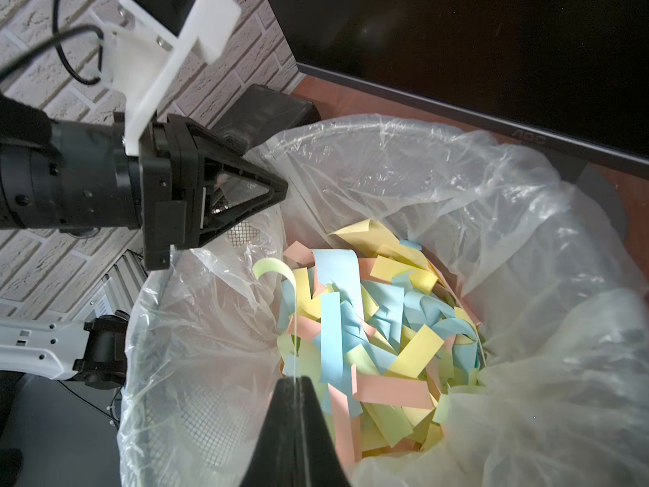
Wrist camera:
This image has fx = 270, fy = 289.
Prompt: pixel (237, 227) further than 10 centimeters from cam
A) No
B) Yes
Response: B)

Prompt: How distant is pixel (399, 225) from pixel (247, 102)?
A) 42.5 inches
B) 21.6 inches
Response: B)

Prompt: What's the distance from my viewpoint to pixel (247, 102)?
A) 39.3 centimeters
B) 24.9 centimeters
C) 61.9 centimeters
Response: C)

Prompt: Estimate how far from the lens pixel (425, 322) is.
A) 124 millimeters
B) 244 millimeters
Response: B)

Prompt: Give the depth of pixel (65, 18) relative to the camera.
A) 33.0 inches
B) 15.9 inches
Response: B)

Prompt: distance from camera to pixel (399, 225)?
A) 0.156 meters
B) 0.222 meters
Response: B)

